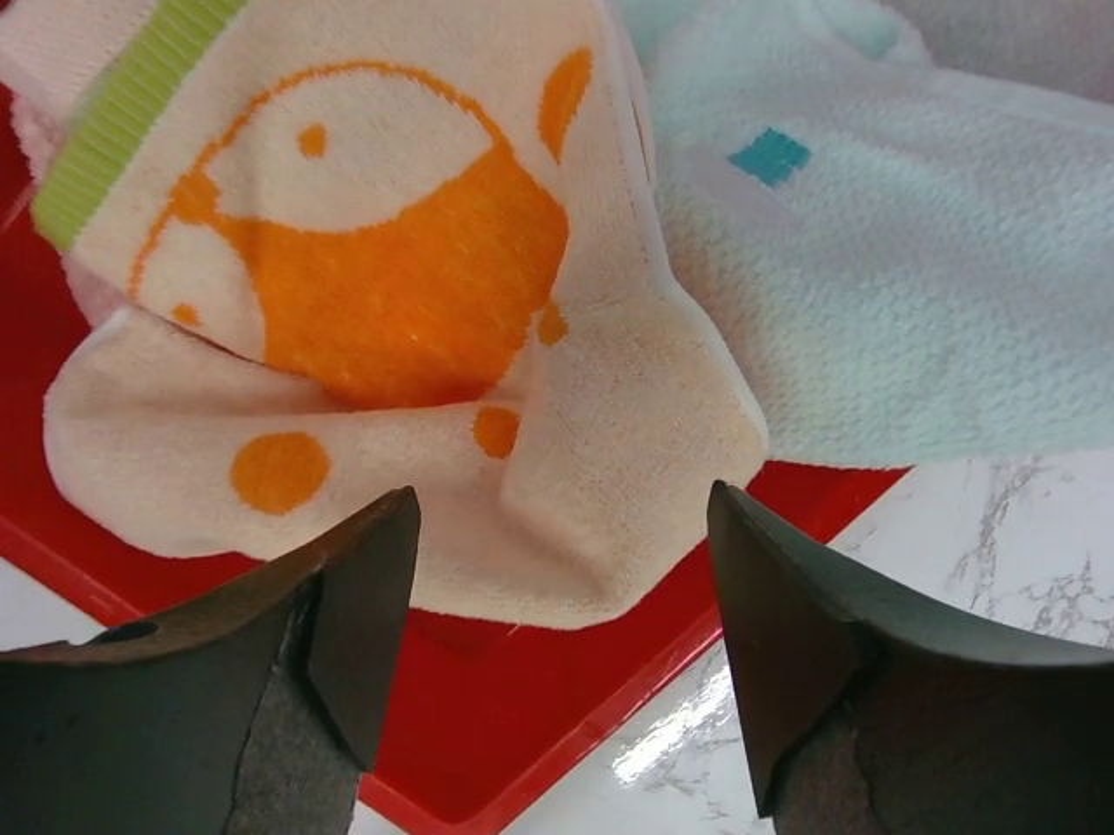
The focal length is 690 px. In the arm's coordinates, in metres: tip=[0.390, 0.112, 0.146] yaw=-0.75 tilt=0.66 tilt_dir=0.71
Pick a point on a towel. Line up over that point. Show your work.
Towel: at (369, 216)
Spot straight below the gripper: (550, 463)
Gap right in the image ≈ -0.049 m
Gap up in the image ≈ 0.065 m
Image right, in the arm's axes = (cos(yaw), sin(yaw)) = (cos(-0.75), sin(-0.75)) = (0.732, -0.682)
Image up, in the arm's axes = (-sin(yaw), cos(yaw)) = (0.682, 0.732)
Move = gap right * image right + gap up * image up = -0.049 * (0.732, -0.682) + 0.065 * (0.682, 0.732) = (0.008, 0.081) m
New position = tip + move = (0.390, 0.112) + (0.008, 0.081) = (0.398, 0.193) m
Distance to move = sqrt(0.008^2 + 0.081^2) = 0.081 m
Lined up already (within 0.02 m)? 0.081 >= 0.02, so no
